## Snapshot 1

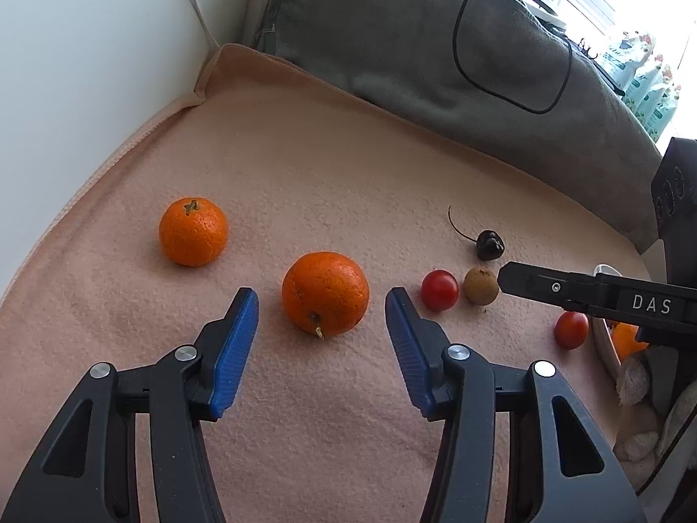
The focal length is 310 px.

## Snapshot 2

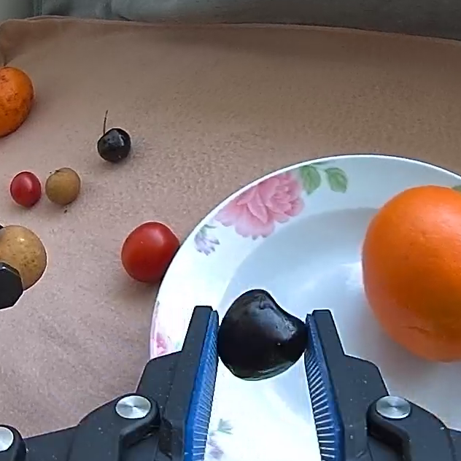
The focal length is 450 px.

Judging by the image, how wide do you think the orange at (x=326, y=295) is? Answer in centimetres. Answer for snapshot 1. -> About 4.1 cm.
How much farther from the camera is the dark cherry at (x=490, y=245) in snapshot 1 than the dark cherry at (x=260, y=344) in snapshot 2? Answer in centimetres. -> 10.1 cm.
